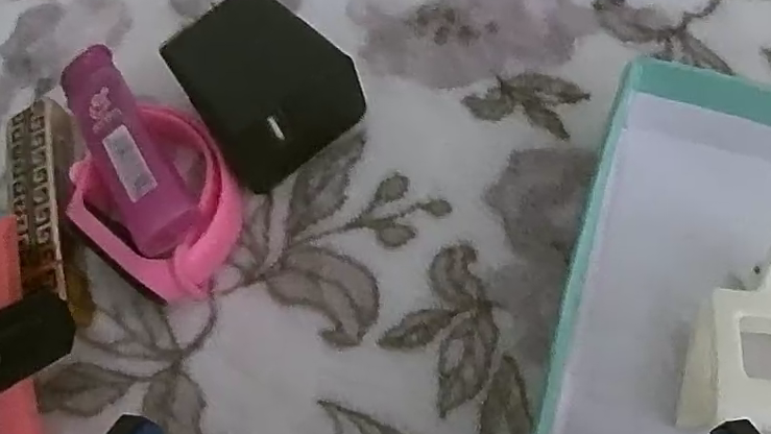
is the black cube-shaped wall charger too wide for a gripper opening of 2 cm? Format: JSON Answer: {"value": true}
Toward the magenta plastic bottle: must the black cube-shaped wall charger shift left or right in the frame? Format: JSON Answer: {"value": "left"}
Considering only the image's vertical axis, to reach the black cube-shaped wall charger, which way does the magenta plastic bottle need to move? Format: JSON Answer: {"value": "up"}
